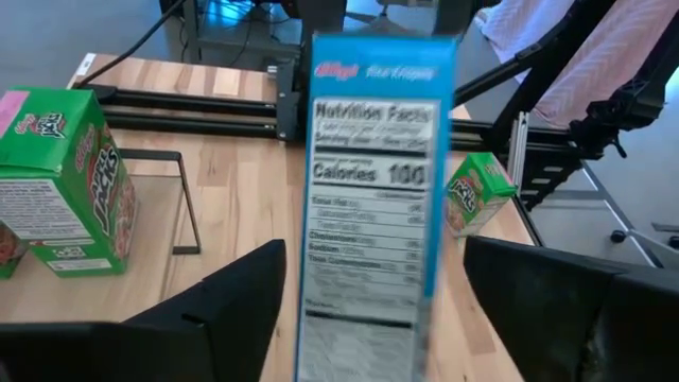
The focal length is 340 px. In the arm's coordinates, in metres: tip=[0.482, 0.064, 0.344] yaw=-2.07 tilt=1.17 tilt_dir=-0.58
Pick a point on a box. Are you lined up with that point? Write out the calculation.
Box: pixel (67, 189)
Spot straight below the gripper: (374, 254)
Offset right in the picture ≈ -0.147 m
Offset up in the picture ≈ 0.065 m
Picture right, in the arm's axes = (cos(yaw), sin(yaw)) = (cos(-2.07), sin(-2.07)) = (-0.479, -0.878)
Picture up, in the arm's axes = (-sin(yaw), cos(yaw)) = (0.878, -0.479)
Move = offset right × picture right + offset up × picture up = -0.147 × (-0.479, -0.878) + 0.065 × (0.878, -0.479) = (0.127, 0.098) m
Goal = tip + move = (0.482, 0.064) + (0.127, 0.098) = (0.609, 0.162) m
Distance to move = √(0.127² + 0.098²) = 0.160 m
Lined up (within 0.02 m)? 0.160 ≥ 0.02, so no
